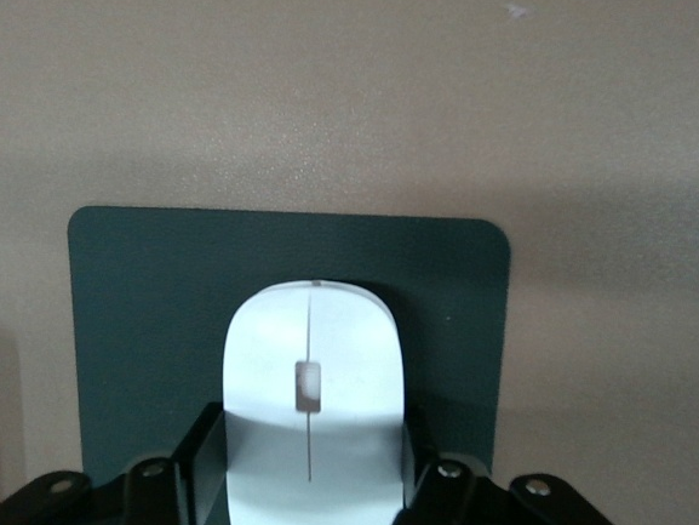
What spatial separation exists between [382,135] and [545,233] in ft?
0.20

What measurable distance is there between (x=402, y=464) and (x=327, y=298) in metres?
0.06

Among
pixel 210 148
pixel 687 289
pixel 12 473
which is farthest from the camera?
pixel 12 473

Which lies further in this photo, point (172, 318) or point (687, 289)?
point (172, 318)

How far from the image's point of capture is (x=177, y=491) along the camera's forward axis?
0.10 m

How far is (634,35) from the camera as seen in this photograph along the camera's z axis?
0.445ft

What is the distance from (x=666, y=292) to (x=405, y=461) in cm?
9.4

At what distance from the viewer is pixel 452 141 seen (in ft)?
0.49

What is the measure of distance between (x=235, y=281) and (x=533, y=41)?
0.12m

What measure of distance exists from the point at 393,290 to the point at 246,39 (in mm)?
97

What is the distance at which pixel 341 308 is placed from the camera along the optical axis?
0.463 feet

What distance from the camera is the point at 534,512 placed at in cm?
9.9

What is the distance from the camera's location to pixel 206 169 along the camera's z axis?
165mm

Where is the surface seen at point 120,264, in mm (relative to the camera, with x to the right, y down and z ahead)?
(-87, 1, 176)

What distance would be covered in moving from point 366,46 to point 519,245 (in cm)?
8.0

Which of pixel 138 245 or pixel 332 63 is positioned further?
pixel 138 245

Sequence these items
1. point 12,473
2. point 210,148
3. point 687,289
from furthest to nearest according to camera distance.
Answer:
1. point 12,473
2. point 210,148
3. point 687,289

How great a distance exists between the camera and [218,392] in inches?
6.88

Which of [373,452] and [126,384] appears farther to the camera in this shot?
[126,384]

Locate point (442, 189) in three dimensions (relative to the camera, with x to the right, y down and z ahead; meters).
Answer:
(0.030, -0.023, 0.151)

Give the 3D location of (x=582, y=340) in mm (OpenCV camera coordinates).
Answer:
(74, 25, 149)

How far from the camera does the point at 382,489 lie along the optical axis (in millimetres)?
144

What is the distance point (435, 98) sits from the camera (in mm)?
148
